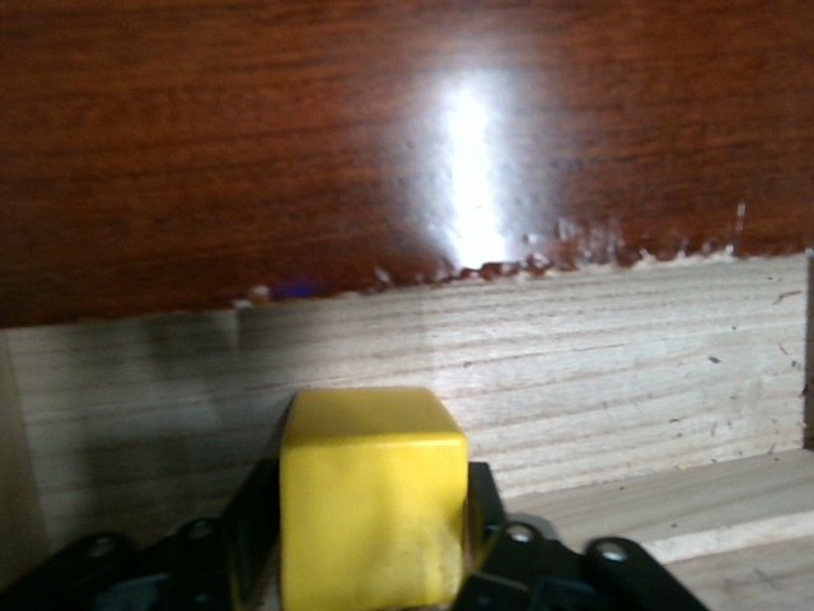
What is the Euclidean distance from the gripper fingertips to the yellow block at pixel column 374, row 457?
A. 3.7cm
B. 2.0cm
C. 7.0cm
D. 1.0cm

A

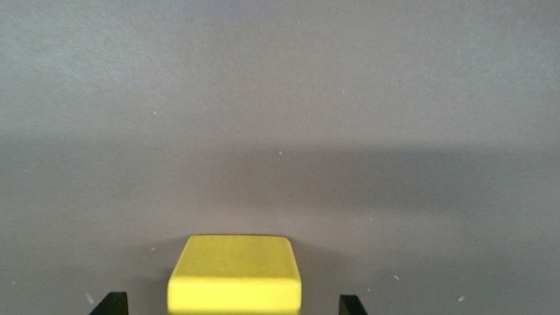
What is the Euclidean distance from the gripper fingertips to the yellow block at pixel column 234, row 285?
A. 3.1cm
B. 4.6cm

A

